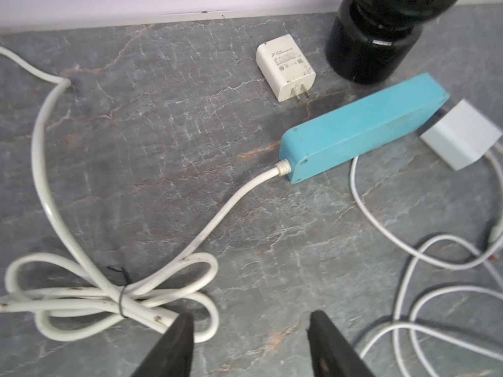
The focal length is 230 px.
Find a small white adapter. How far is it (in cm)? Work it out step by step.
Position in the image: (283, 64)
Endpoints: (267, 80), (305, 58)
Span in pixels = sqrt((305 - 267)**2 + (80 - 58)**2) = 44 px
Physical span ~ 4.9 cm
Distance = focal length * physical span / span in pixels = 230 * 4.9 / 44 = 25.6 cm
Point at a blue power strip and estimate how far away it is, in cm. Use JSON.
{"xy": [321, 143], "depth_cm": 19.1}
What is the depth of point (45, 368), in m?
0.19
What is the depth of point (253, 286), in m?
0.21
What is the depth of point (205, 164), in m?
0.24
